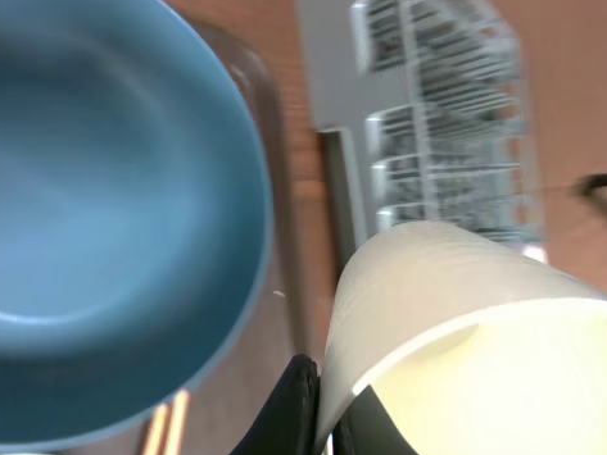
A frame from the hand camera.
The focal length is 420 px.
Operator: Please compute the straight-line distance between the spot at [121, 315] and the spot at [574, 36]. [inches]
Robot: Measured in 3D, the distance from the spot at [121, 315] to the spot at [574, 36] is 33.3 in.
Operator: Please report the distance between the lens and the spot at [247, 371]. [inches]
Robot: The spot at [247, 371] is at a depth of 11.7 in.
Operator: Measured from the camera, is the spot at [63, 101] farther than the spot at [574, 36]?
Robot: nope
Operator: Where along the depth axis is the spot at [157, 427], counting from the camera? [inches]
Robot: From the lens, the spot at [157, 427] is about 9.3 in away.
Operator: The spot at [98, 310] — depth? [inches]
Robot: In this image, the depth of the spot at [98, 310] is roughly 8.5 in.
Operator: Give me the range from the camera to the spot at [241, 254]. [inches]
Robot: In this image, the depth of the spot at [241, 254] is roughly 9.8 in.
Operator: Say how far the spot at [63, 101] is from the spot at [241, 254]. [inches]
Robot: Going straight from the spot at [63, 101] to the spot at [241, 254] covers 4.7 in.
